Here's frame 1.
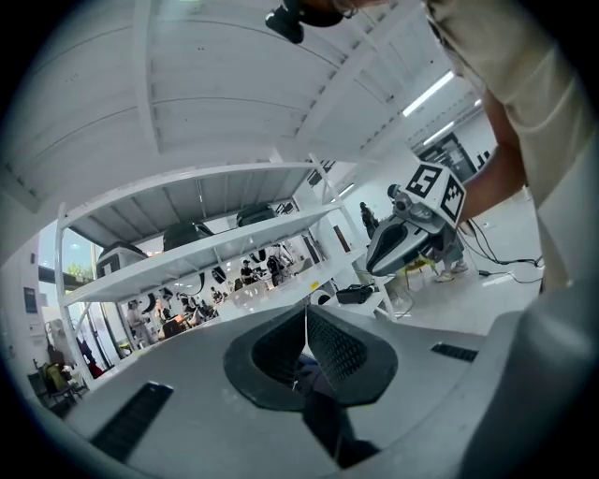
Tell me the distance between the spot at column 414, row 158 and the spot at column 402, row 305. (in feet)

14.3 ft

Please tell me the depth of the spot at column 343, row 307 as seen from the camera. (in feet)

3.8 ft

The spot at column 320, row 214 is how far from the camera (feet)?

3.9 ft

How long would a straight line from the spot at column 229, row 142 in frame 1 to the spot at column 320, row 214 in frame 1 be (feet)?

4.9 ft

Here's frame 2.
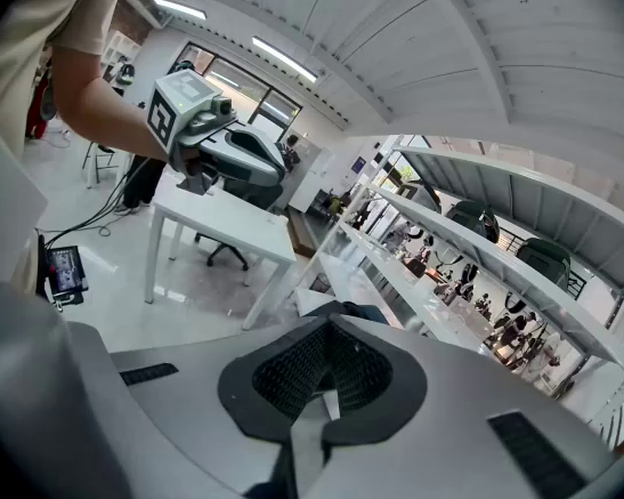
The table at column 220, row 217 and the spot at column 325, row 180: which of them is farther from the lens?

the spot at column 325, row 180

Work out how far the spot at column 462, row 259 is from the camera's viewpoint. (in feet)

3.6 ft

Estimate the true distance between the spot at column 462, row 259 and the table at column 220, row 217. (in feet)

5.8 ft

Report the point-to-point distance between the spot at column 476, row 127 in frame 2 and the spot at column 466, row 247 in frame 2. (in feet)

4.7 ft

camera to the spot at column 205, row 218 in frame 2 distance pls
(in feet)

2.9 ft

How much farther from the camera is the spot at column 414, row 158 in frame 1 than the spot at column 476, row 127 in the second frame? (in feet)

7.5 ft

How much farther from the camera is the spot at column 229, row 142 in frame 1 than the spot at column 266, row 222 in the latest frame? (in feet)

0.7 ft

